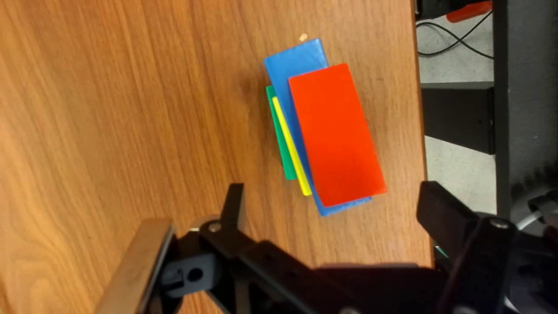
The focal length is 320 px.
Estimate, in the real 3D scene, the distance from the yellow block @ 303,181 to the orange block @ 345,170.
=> ~4.4 cm
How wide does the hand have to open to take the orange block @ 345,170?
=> ~3.1 cm
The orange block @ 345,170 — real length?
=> ~6.4 cm
